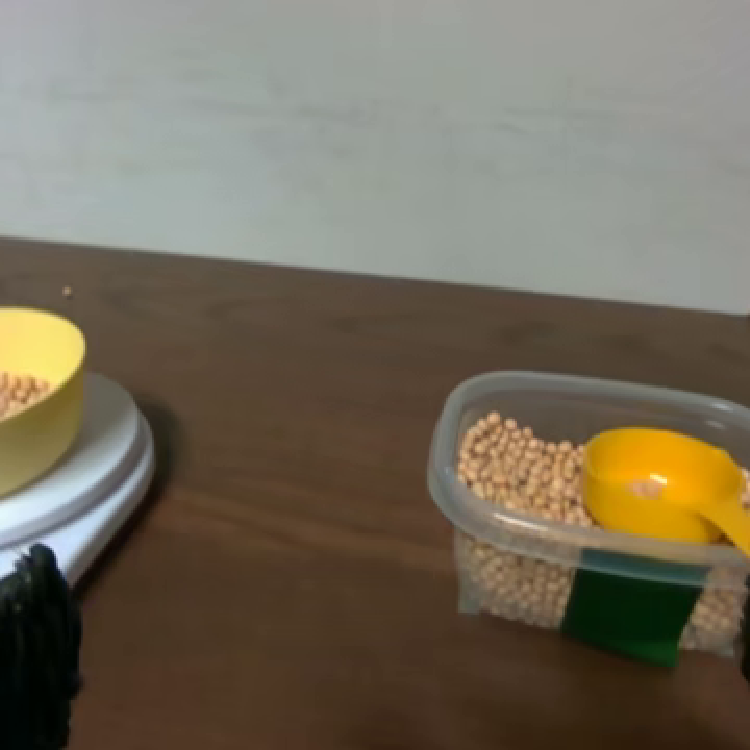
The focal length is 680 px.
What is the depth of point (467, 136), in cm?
55.9
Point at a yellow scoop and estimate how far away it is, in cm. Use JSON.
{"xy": [661, 478], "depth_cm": 29.8}
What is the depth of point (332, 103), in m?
0.565
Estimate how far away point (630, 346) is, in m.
0.532
